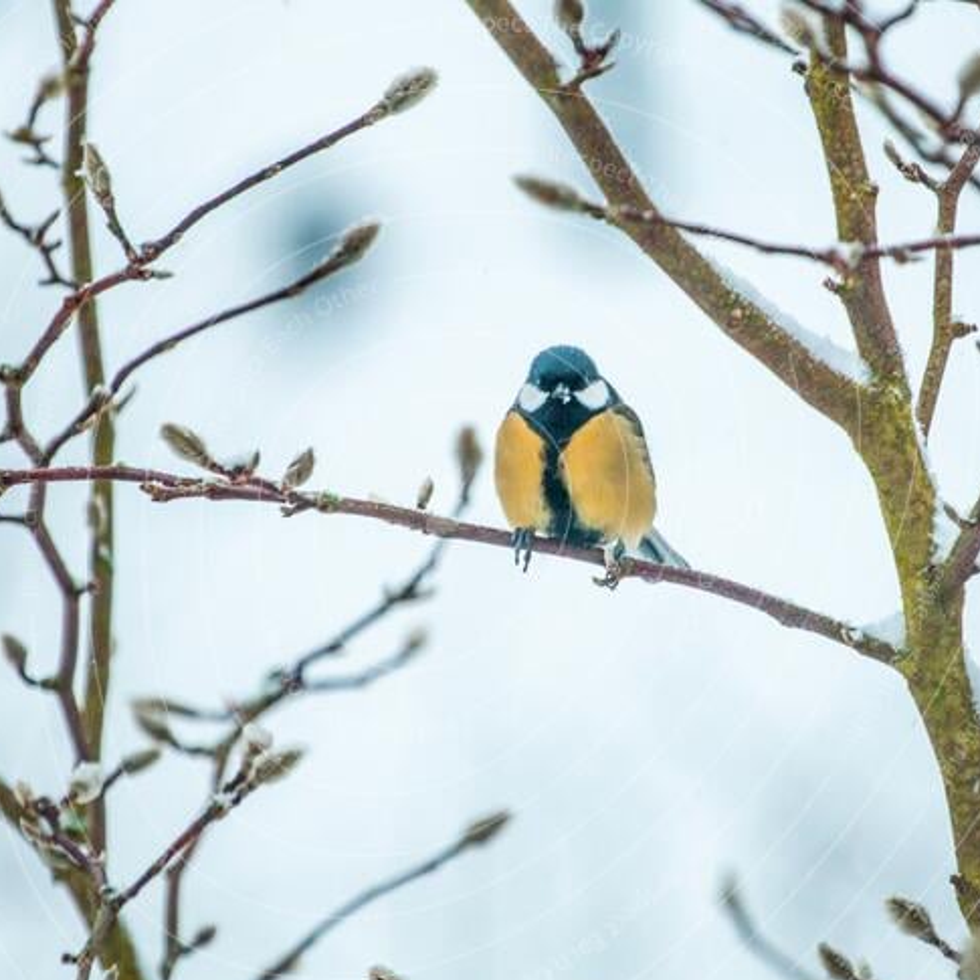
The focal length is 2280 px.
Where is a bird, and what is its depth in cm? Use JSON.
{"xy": [576, 465], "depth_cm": 89.4}
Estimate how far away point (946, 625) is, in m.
0.732
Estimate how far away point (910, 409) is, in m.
0.748
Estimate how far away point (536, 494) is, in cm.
89.7
